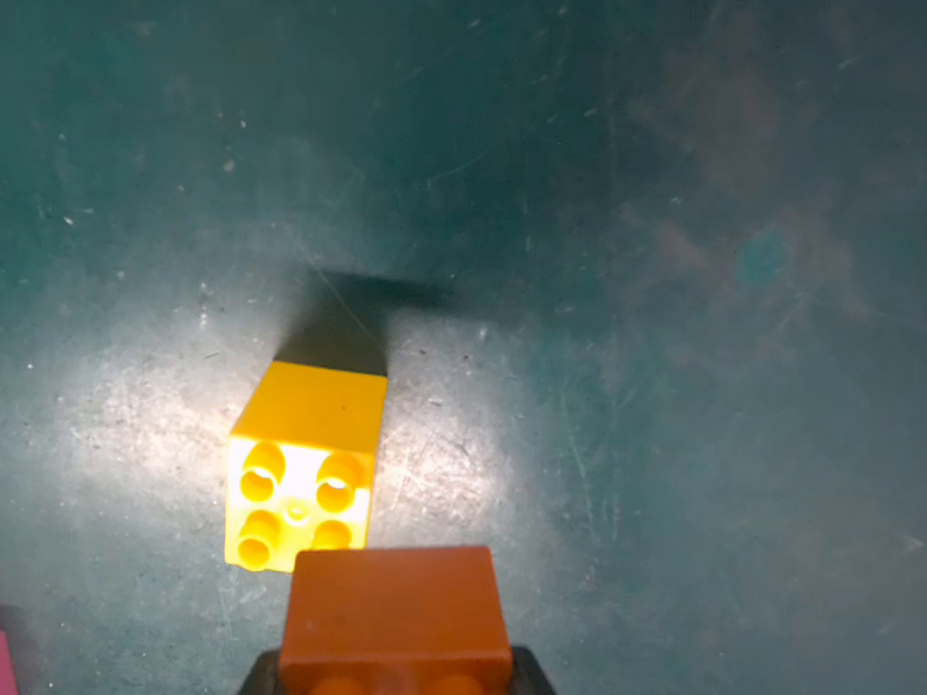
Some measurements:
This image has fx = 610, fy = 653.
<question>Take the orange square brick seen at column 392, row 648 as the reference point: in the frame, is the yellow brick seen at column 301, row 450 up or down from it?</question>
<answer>Up.</answer>
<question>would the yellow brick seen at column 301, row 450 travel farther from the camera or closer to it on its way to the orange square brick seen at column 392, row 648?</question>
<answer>Closer.</answer>
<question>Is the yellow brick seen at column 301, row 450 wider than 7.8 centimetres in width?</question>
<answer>Nope.</answer>
